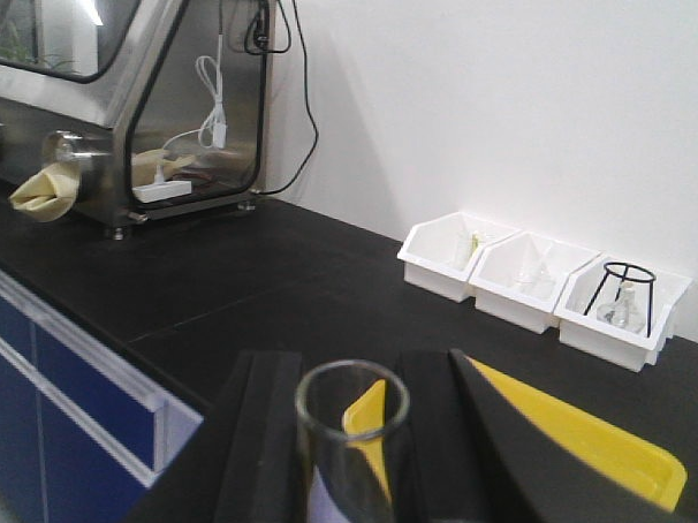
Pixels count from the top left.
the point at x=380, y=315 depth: 1.01 metres
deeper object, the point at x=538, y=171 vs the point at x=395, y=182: The point at x=395, y=182
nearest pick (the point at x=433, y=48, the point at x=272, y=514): The point at x=272, y=514
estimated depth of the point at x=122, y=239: 1.21 metres
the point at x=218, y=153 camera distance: 1.40 metres
